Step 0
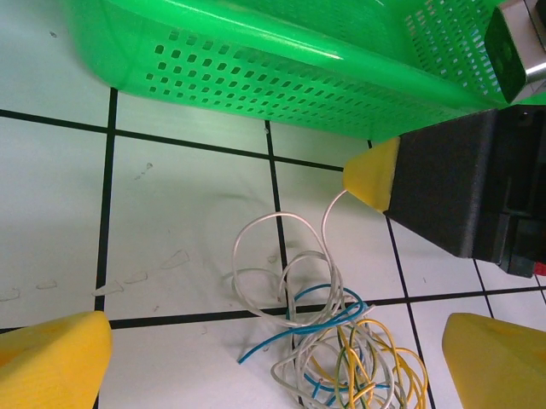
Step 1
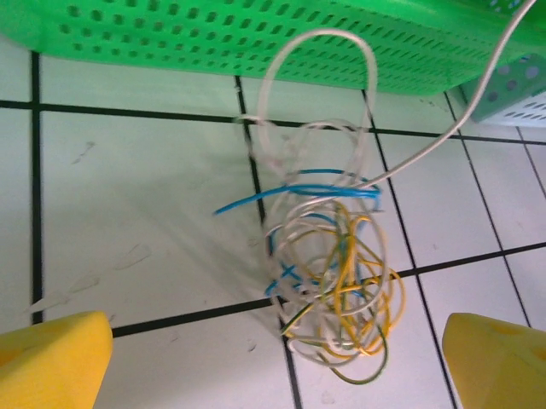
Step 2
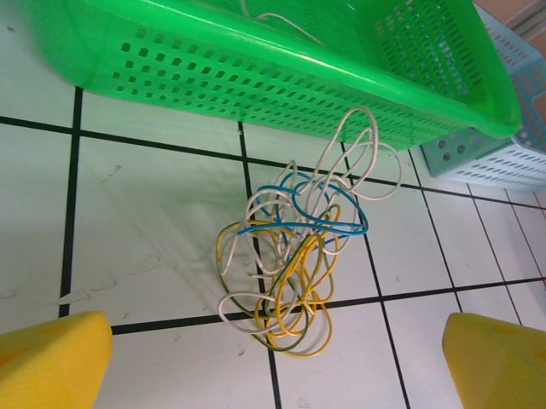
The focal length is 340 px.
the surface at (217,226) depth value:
198mm.
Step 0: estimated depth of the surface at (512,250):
135mm.
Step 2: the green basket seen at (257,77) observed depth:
169mm.
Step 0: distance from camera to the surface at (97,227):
161mm.
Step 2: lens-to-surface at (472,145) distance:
314mm.
